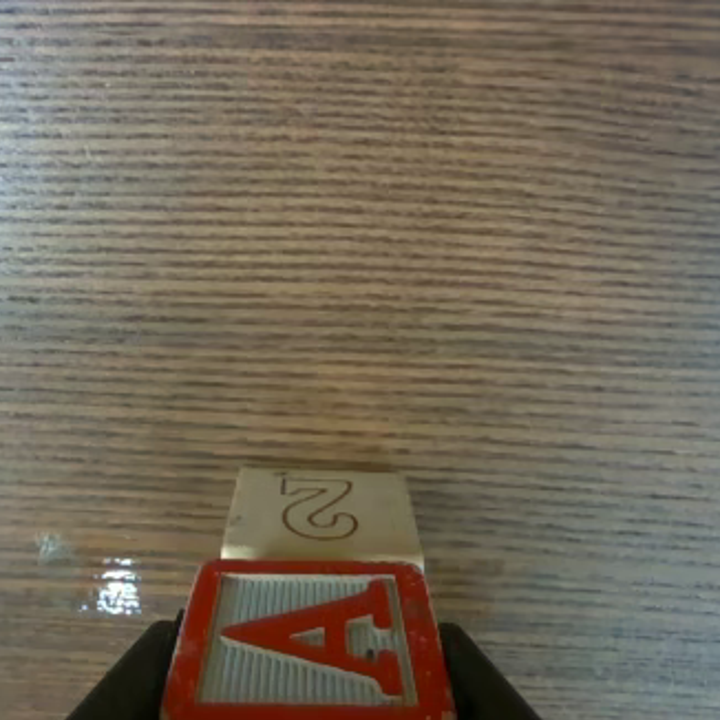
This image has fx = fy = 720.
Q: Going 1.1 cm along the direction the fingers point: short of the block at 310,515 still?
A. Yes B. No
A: A
